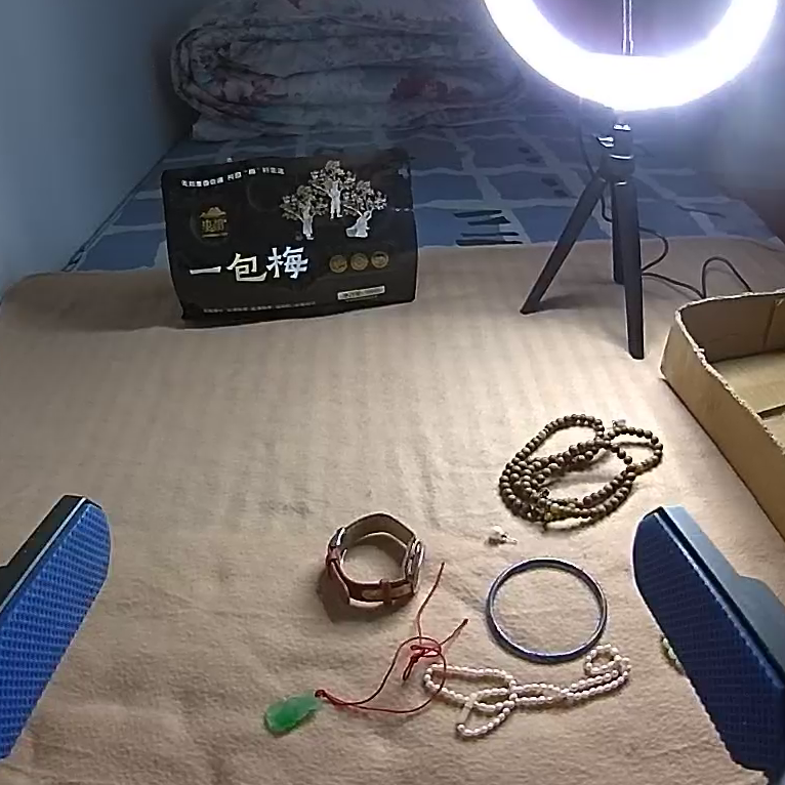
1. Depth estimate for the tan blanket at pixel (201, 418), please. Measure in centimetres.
around 47.8 centimetres
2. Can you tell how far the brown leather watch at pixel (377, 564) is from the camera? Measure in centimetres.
around 35.7 centimetres
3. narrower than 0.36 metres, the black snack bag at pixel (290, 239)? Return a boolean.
true
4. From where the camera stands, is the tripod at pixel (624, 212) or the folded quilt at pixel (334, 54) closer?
the tripod
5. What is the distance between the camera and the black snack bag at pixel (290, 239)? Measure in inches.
around 22.5 inches
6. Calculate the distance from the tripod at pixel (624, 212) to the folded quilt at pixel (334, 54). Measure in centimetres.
around 80.8 centimetres
